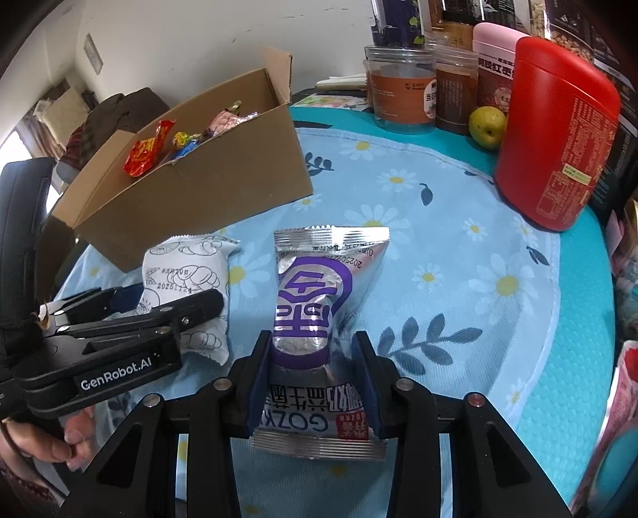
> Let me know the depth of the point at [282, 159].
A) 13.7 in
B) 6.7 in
B) 6.7 in
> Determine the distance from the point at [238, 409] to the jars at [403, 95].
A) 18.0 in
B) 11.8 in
B) 11.8 in
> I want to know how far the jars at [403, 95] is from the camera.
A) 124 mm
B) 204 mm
B) 204 mm
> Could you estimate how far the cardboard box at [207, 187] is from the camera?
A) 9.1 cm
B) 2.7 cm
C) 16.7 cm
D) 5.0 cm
C) 16.7 cm
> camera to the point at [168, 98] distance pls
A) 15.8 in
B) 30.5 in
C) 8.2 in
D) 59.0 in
B) 30.5 in
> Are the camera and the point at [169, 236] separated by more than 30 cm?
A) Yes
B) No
B) No
